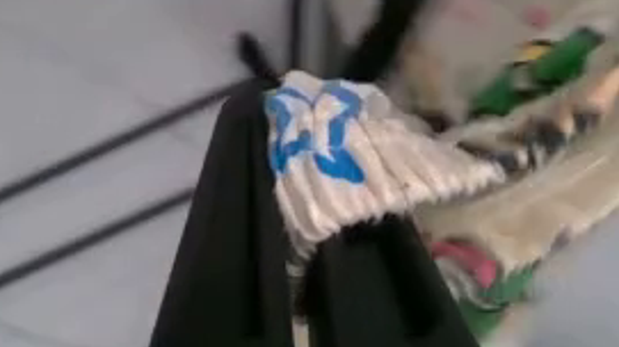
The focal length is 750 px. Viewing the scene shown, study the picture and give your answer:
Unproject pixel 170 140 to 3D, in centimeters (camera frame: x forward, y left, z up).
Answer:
(128.8, 24.7, 5.8)

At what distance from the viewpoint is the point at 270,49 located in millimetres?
1425

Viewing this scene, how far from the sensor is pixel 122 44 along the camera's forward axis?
1.400 metres

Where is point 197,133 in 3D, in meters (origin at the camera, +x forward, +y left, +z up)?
(1.294, 0.199, 0.070)

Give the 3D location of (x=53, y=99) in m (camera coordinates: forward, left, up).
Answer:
(1.314, 0.471, 0.136)

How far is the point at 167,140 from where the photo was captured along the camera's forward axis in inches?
50.68

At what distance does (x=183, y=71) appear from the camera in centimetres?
137.6

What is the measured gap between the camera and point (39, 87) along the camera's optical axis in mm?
1324

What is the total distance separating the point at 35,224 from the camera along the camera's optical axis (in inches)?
46.25

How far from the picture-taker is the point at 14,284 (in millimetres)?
1117

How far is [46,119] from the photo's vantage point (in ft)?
4.226

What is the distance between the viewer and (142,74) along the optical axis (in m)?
1.363
